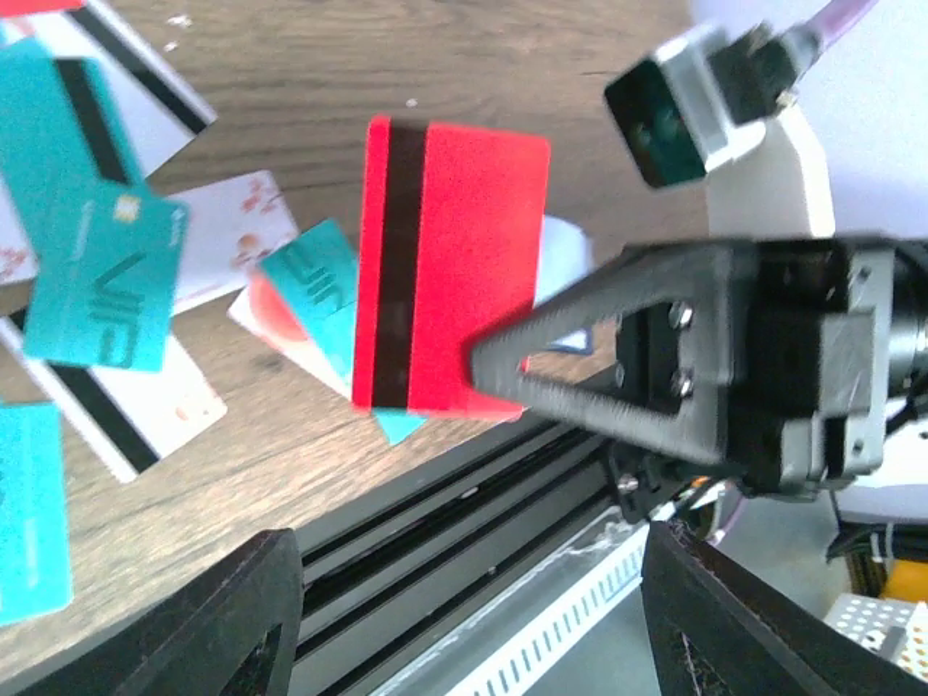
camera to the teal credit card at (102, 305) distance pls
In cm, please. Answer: 25.4 centimeters
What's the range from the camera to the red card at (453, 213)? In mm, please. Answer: 167 millimeters
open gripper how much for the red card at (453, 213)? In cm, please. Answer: 5.2 centimeters
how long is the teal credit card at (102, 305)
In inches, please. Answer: 3.4 inches
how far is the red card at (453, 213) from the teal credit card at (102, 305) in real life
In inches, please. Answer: 7.3 inches
